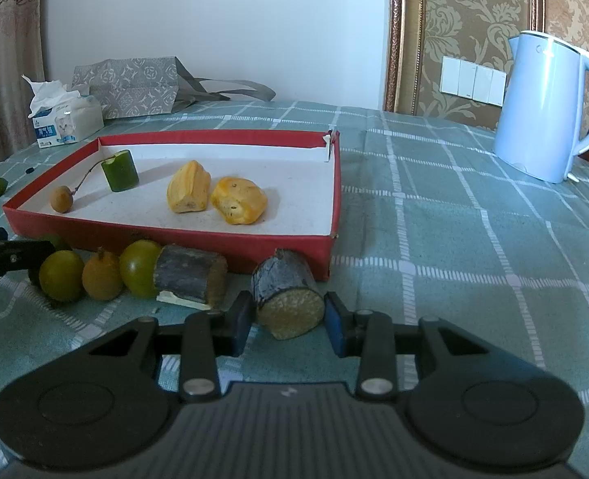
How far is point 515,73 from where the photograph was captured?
34.6cm

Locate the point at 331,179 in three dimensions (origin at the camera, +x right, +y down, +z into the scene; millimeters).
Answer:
(37, -59, 297)

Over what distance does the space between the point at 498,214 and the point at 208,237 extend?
0.281 meters

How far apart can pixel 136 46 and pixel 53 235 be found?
0.864 m

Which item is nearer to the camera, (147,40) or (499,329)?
(499,329)

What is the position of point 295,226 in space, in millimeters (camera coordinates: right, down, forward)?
(1, -10, 236)

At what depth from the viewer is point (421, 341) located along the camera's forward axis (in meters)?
0.081

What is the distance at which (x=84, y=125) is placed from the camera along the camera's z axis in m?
0.450

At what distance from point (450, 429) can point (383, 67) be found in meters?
0.774

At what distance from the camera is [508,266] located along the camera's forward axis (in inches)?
7.97

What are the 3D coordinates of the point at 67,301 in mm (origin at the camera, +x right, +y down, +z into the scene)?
(-151, 44, 159)

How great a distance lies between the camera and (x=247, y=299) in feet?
0.394

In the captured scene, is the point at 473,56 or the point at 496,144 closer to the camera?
the point at 496,144

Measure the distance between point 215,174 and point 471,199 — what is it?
277 mm

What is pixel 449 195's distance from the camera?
293mm

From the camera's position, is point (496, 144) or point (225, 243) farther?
point (496, 144)

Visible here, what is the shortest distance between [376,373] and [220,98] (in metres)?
0.706

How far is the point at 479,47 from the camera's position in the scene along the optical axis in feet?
1.664

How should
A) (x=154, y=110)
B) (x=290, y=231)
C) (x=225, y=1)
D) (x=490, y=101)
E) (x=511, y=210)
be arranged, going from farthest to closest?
(x=225, y=1), (x=490, y=101), (x=154, y=110), (x=511, y=210), (x=290, y=231)

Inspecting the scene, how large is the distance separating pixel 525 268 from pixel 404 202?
0.432 feet

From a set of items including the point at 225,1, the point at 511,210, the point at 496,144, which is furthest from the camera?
the point at 225,1

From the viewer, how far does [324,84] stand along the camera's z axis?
0.728 m

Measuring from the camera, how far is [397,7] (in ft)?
1.616
